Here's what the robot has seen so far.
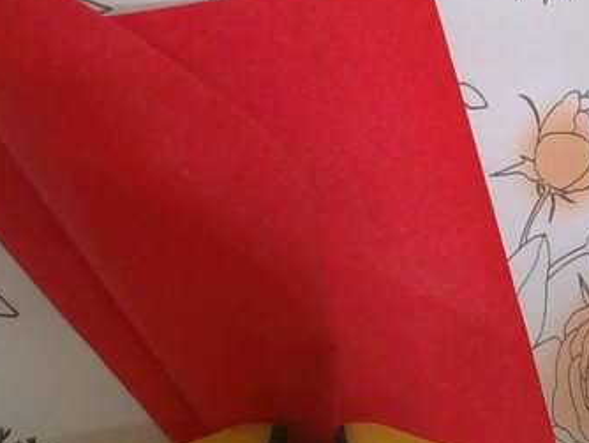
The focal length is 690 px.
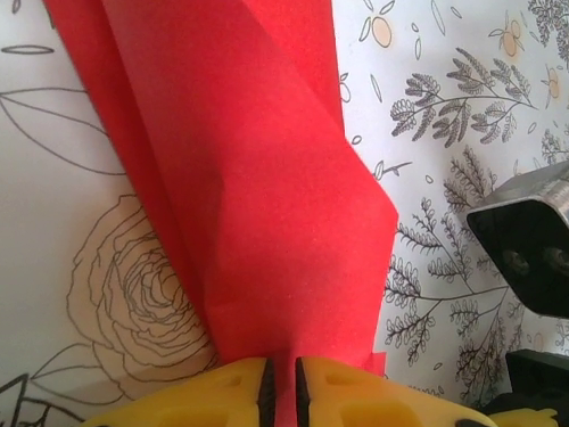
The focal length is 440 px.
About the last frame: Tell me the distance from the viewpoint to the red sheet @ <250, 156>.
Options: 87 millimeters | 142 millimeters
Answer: 87 millimeters
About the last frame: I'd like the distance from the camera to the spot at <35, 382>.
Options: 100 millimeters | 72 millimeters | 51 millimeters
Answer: 72 millimeters
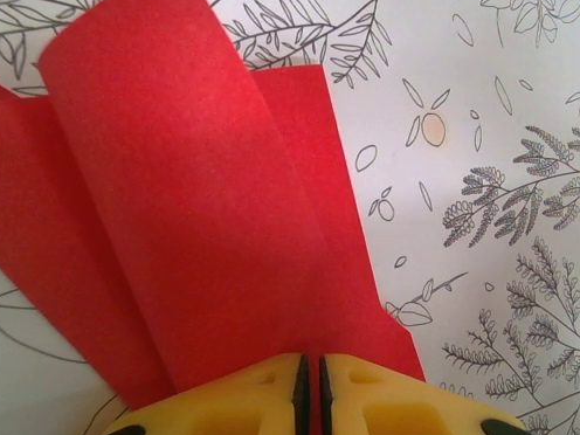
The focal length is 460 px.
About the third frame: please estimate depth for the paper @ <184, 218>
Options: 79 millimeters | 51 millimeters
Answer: 79 millimeters
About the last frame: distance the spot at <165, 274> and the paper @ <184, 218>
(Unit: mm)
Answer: 10 millimeters.
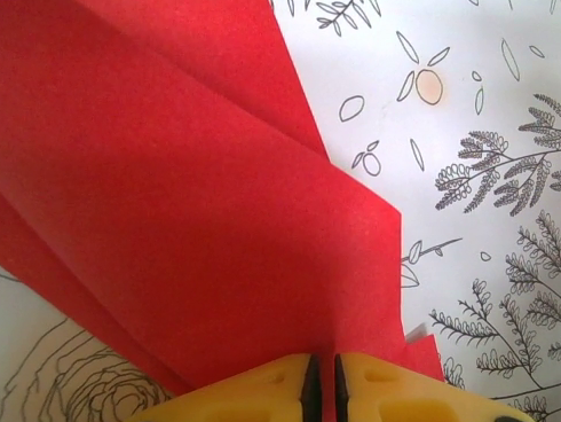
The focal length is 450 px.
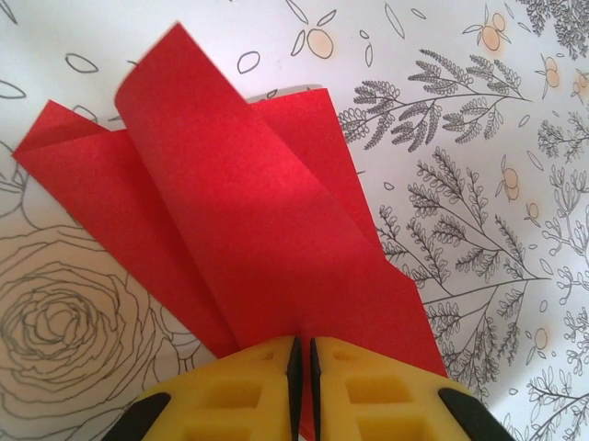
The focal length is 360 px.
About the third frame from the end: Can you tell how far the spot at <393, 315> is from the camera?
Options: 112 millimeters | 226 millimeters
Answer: 112 millimeters
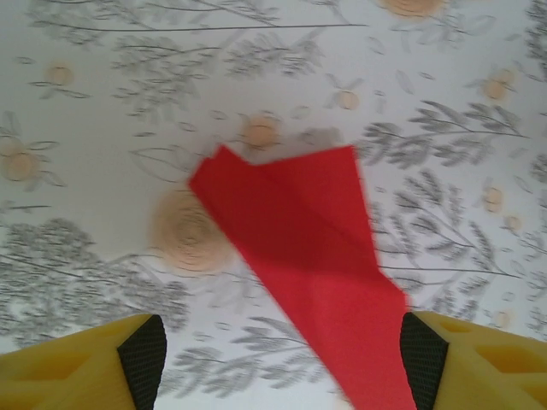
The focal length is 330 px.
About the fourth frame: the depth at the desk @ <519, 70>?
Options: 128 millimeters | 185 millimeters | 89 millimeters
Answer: 128 millimeters
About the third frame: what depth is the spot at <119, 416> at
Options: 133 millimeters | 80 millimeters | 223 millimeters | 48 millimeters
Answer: 80 millimeters
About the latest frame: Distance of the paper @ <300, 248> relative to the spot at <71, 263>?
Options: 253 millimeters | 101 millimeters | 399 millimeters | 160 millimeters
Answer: 101 millimeters
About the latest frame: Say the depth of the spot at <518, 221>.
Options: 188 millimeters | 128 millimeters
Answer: 188 millimeters
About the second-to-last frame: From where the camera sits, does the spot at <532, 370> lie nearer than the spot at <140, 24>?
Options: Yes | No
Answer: No
